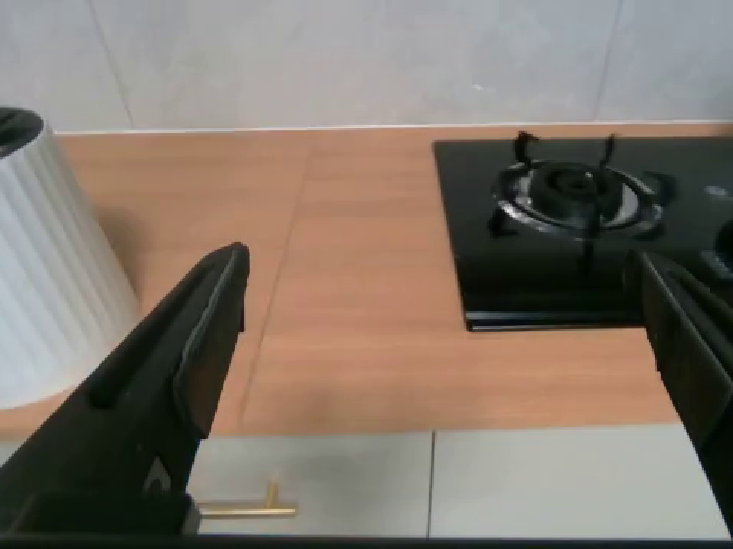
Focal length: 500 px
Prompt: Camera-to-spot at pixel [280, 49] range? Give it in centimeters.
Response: 81.0 centimetres.

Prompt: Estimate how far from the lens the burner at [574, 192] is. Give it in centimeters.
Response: Looks like 64.2 centimetres.

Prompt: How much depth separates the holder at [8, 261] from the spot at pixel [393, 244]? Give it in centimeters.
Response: The spot at pixel [393, 244] is 23.5 centimetres farther back.

